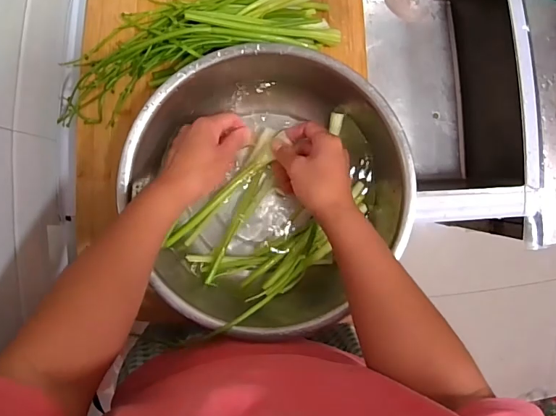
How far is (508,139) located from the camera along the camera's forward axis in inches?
24.07

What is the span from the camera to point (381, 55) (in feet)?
2.454

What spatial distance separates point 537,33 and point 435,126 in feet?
0.816

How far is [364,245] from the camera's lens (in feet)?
1.281

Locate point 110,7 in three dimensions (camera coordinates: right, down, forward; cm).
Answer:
(-21.3, -25.2, 49.4)

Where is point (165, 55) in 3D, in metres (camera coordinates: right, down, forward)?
(-0.127, -0.171, 0.471)

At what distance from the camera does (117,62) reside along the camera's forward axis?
19.28 inches

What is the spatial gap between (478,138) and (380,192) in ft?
1.092

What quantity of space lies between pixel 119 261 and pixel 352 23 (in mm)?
390

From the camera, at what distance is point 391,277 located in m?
0.371

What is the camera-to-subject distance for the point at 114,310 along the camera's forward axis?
1.123 ft

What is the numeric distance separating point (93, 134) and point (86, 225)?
0.113 m

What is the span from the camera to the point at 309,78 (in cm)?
49.1

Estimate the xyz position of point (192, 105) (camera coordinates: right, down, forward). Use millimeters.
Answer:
(-94, -113, 478)

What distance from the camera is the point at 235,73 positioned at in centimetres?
47.2

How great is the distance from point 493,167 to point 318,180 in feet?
1.305

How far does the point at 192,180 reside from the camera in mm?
424
